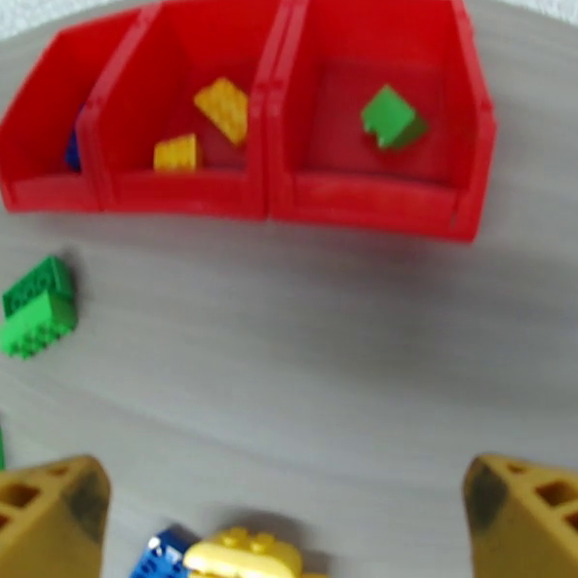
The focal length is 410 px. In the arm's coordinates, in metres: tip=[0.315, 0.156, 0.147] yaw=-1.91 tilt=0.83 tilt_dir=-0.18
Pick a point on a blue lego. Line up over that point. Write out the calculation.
Blue lego: pixel (163, 558)
Where the gripper would land: (340, 450)
Offset right in the picture ~ -0.103 m
Offset up in the picture ~ -0.074 m
Picture right, in the arm's axes = (cos(yaw), sin(yaw)) = (cos(-1.91), sin(-1.91)) = (-0.333, -0.943)
Picture up, in the arm's axes = (-sin(yaw), cos(yaw)) = (0.943, -0.333)
Move = offset right * picture right + offset up * picture up = -0.103 * (-0.333, -0.943) + (-0.074) * (0.943, -0.333) = (-0.035, 0.122) m
New position = tip + move = (0.315, 0.156) + (-0.035, 0.122) = (0.280, 0.278) m
Distance to move = sqrt((-0.035)**2 + 0.122**2) = 0.127 m
Lined up before moving (within 0.02 m)? 0.127 >= 0.02, so no
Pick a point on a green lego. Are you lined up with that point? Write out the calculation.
Green lego: pixel (396, 124)
Where the gripper would land: (340, 450)
Offset right in the picture ~ 0.048 m
Offset up in the picture ~ 0.194 m
Picture right, in the arm's axes = (cos(yaw), sin(yaw)) = (cos(-1.91), sin(-1.91)) = (-0.333, -0.943)
Picture up, in the arm's axes = (-sin(yaw), cos(yaw)) = (0.943, -0.333)
Move = offset right * picture right + offset up * picture up = 0.048 * (-0.333, -0.943) + 0.194 * (0.943, -0.333) = (0.167, -0.110) m
New position = tip + move = (0.315, 0.156) + (0.167, -0.110) = (0.482, 0.046) m
Distance to move = sqrt(0.167**2 + (-0.110)**2) = 0.200 m
Lined up (within 0.02 m)? 0.200 >= 0.02, so no
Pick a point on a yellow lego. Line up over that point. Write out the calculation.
Yellow lego: pixel (222, 101)
Where the gripper would land: (340, 450)
Offset right in the picture ~ -0.074 m
Offset up in the picture ~ 0.244 m
Picture right, in the arm's axes = (cos(yaw), sin(yaw)) = (cos(-1.91), sin(-1.91)) = (-0.333, -0.943)
Picture up, in the arm's axes = (-sin(yaw), cos(yaw)) = (0.943, -0.333)
Move = offset right * picture right + offset up * picture up = -0.074 * (-0.333, -0.943) + 0.244 * (0.943, -0.333) = (0.255, -0.011) m
New position = tip + move = (0.315, 0.156) + (0.255, -0.011) = (0.570, 0.145) m
Distance to move = sqrt(0.255**2 + (-0.011)**2) = 0.255 m
Lined up before moving (within 0.02 m)? 0.255 >= 0.02, so no
